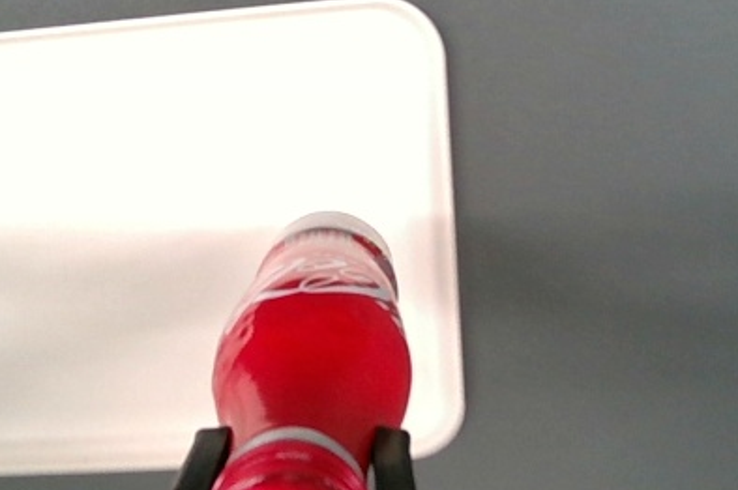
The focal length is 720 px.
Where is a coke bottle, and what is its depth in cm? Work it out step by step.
Location: (311, 369)
Opposite edges: (219, 420), (374, 433)
Apparent size = sqrt((374 - 219)**2 + (433 - 420)**2) = 156 px
Actual size ~ 3.3 cm
Distance = focal length * actual size / apparent size = 720 * 3.3 / 156 = 15.2 cm
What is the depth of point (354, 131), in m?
0.401
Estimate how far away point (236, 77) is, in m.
0.397
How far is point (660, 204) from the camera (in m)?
0.408
